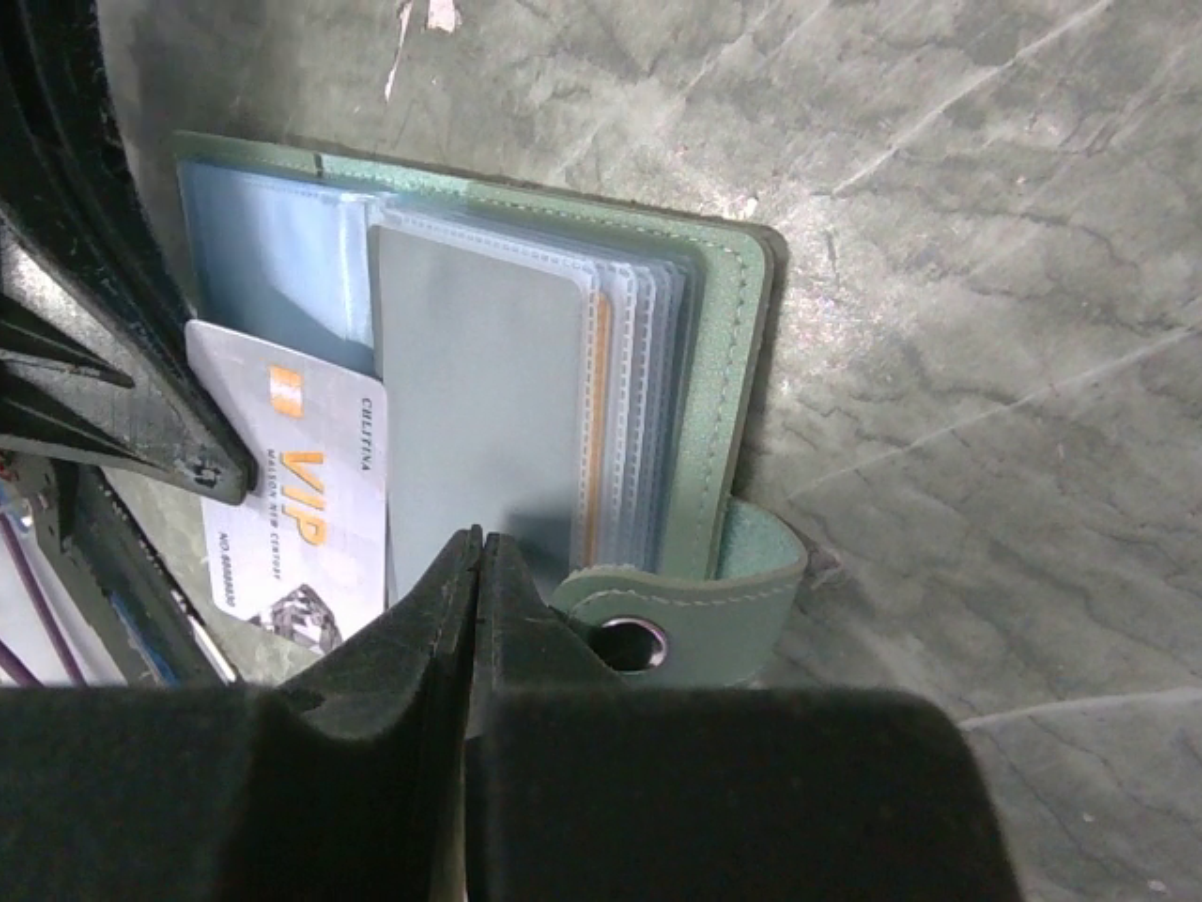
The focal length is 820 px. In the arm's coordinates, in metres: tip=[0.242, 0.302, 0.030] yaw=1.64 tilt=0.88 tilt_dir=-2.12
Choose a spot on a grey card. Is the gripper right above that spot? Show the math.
Grey card: pixel (483, 376)
Where the gripper would land: (551, 515)
Offset right in the picture ≈ -0.003 m
Offset up in the picture ≈ 0.031 m
Picture right, in the arm's axes = (cos(yaw), sin(yaw)) = (cos(1.64), sin(1.64)) = (-0.069, 0.998)
Picture up, in the arm's axes = (-sin(yaw), cos(yaw)) = (-0.998, -0.069)
Move = offset right × picture right + offset up × picture up = -0.003 × (-0.069, 0.998) + 0.031 × (-0.998, -0.069) = (-0.031, -0.005) m
Target = tip + move = (0.242, 0.302) + (-0.031, -0.005) = (0.211, 0.297) m
Distance to move = √((-0.031)² + (-0.005)²) = 0.031 m
Lined up (within 0.02 m)? 0.031 ≥ 0.02, so no
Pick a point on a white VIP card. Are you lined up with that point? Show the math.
White VIP card: pixel (310, 510)
Where the gripper would land: (551, 515)
Offset right in the picture ≈ -0.061 m
Offset up in the picture ≈ -0.015 m
Picture right, in the arm's axes = (cos(yaw), sin(yaw)) = (cos(1.64), sin(1.64)) = (-0.069, 0.998)
Picture up, in the arm's axes = (-sin(yaw), cos(yaw)) = (-0.998, -0.069)
Move = offset right × picture right + offset up × picture up = -0.061 × (-0.069, 0.998) + (-0.015) × (-0.998, -0.069) = (0.019, -0.060) m
Target = tip + move = (0.242, 0.302) + (0.019, -0.060) = (0.261, 0.242) m
Distance to move = √(0.019² + (-0.060)²) = 0.063 m
Lined up (within 0.02 m)? 0.063 ≥ 0.02, so no
